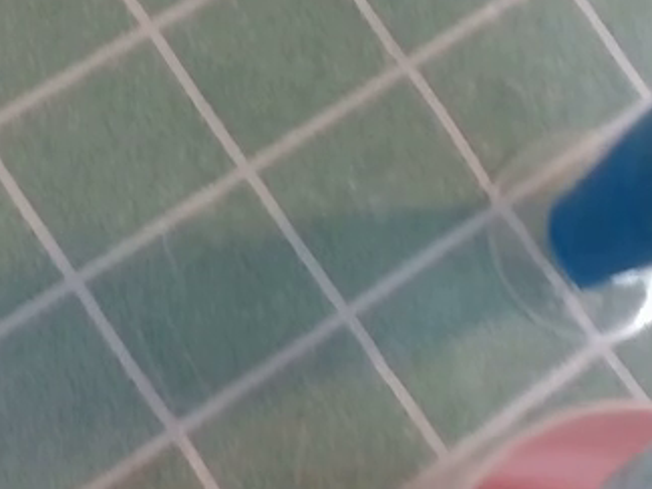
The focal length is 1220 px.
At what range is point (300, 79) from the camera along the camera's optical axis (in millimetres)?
309

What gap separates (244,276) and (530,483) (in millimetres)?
117

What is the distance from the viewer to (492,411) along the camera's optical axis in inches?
11.70

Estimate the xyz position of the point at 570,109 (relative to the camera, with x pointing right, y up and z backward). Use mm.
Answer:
(63, 35, -327)

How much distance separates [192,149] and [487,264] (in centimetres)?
7.8

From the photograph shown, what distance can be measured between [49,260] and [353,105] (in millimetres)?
86

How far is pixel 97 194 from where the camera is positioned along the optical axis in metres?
0.286

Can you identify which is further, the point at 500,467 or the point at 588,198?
the point at 588,198

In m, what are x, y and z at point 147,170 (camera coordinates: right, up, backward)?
(-0.042, 0.018, -0.291)

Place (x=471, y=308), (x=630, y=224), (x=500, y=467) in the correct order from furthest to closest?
(x=471, y=308)
(x=630, y=224)
(x=500, y=467)

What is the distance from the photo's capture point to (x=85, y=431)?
0.886ft

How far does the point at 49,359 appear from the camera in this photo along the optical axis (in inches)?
10.72

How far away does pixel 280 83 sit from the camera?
307mm

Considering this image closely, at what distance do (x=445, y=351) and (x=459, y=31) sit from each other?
8.5cm

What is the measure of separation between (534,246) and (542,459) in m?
0.128

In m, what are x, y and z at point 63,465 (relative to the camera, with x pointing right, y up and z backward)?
(-0.058, -0.049, -0.266)

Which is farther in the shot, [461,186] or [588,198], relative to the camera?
[461,186]

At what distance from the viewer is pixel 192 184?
0.293 meters

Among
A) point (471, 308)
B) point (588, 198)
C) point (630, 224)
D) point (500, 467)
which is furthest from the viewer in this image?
point (471, 308)

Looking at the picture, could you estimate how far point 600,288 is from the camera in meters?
0.314

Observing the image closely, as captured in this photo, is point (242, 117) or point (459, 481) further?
point (242, 117)

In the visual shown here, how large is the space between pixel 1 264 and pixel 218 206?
53mm

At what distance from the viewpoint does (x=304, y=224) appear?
29.8 centimetres
